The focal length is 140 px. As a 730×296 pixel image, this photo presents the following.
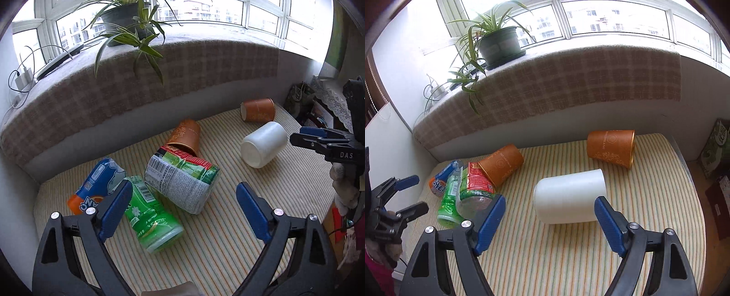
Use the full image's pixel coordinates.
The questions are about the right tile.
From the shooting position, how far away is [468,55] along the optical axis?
212 millimetres

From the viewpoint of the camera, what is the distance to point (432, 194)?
34.9 cm

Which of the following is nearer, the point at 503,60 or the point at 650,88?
the point at 650,88

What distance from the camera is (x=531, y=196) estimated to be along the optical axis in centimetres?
25.9

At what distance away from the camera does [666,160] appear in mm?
212

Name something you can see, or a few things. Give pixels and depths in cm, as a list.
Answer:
- toppled white cup (569, 197): 16.5 cm

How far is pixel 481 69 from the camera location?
0.727 ft

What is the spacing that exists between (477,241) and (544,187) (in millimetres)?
127

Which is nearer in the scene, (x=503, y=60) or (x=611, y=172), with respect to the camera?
(x=611, y=172)

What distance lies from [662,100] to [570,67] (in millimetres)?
245

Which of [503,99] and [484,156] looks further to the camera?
[484,156]

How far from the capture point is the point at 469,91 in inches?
8.94

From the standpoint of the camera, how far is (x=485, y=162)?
0.26 metres

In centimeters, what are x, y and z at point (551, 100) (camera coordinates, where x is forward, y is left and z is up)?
(29.2, -0.8, 12.4)

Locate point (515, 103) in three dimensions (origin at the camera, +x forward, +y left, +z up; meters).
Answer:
(0.302, 0.076, 0.124)

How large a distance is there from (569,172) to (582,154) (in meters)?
0.05

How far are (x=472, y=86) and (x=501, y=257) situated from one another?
34.0cm

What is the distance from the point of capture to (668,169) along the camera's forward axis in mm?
200
